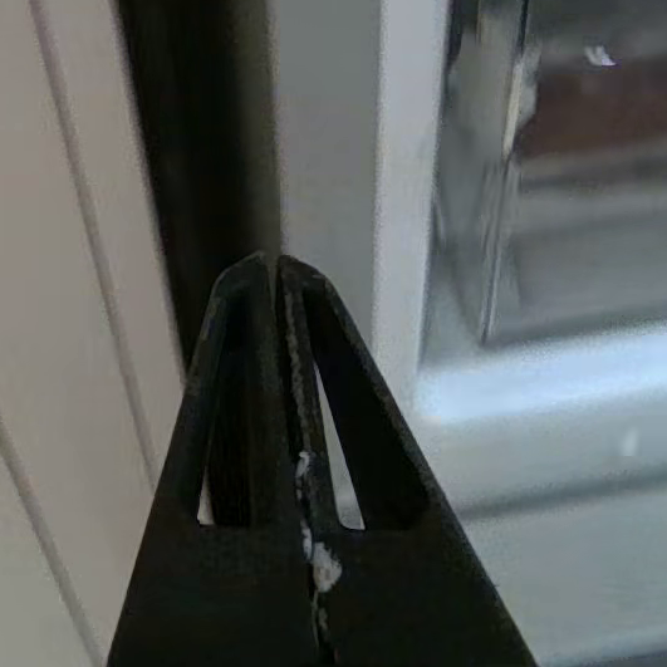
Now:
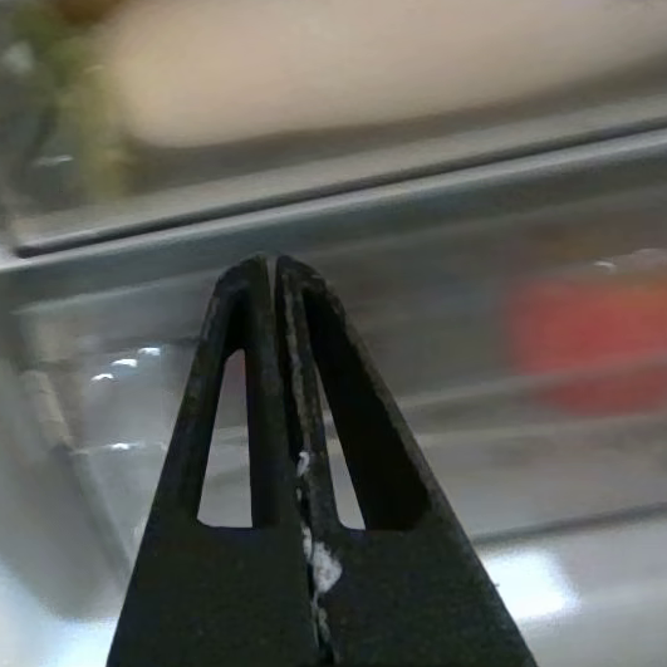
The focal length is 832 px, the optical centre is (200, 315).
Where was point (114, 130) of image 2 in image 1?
out of view
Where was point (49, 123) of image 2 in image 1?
out of view
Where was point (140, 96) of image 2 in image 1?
out of view
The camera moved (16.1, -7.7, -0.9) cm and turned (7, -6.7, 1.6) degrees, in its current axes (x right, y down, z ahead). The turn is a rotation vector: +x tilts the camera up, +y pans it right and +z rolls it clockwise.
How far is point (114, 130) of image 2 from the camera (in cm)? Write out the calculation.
Match in image 1: out of view, so can't triangulate
Depth by eye ≈ 21.2 cm
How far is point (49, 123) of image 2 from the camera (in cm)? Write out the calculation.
Match in image 1: out of view, so can't triangulate
Depth by eye ≈ 21.1 cm
